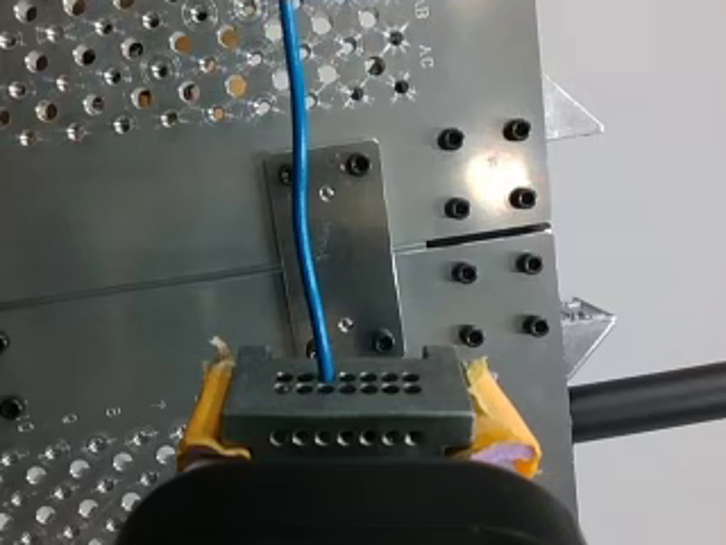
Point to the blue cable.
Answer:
(302, 205)

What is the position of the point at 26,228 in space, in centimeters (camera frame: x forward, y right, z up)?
(29.1, -14.6, 1.9)

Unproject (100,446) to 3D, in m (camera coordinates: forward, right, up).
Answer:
(0.309, -0.121, -0.080)

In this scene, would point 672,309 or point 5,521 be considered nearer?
point 5,521

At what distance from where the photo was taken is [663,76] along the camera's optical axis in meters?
0.34

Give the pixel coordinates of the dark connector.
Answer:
[350,414]

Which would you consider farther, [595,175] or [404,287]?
[595,175]

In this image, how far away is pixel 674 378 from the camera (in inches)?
14.77

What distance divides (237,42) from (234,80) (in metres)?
0.02

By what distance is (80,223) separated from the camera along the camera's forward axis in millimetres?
293

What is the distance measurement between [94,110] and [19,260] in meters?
0.07

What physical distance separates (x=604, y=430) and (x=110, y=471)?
0.25 meters

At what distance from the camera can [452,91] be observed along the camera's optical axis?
0.30 meters

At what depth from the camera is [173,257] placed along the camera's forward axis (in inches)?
11.81

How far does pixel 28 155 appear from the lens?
0.29m

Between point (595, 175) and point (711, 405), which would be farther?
point (711, 405)

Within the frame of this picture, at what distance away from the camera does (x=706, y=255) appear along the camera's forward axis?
0.36 meters

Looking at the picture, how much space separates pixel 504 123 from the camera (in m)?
0.31

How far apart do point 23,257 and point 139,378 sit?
73 millimetres
